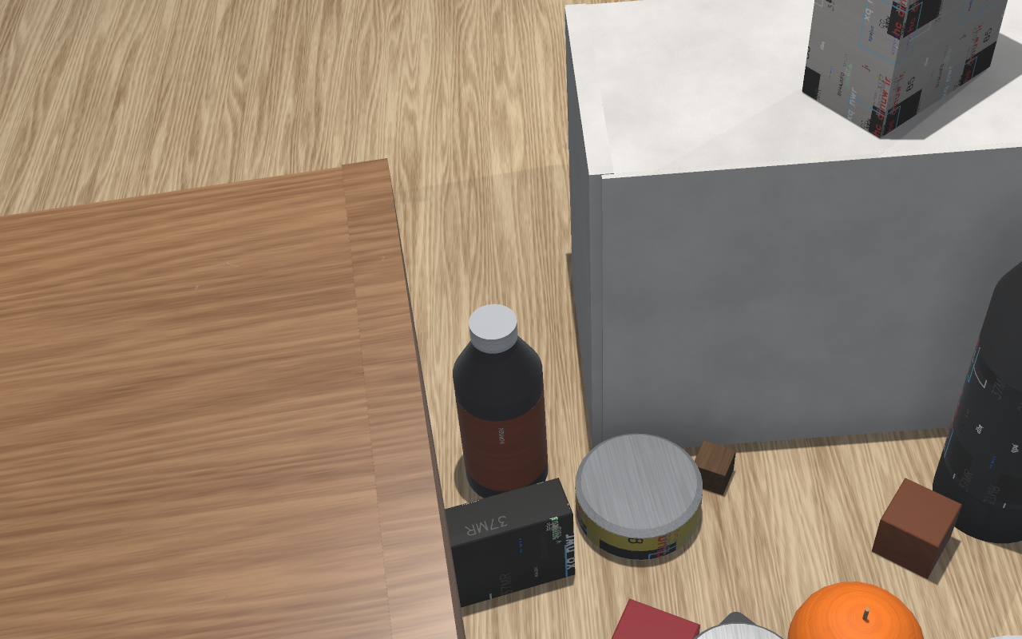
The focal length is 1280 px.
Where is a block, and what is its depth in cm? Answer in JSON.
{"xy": [916, 528], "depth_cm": 80.9}
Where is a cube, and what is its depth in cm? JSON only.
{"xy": [715, 466], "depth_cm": 86.9}
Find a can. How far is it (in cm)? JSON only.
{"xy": [638, 496], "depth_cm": 84.2}
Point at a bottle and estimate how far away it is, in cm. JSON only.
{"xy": [500, 405], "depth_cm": 80.7}
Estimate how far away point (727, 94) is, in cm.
76.7
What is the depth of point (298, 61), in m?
1.254
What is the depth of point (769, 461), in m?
0.898
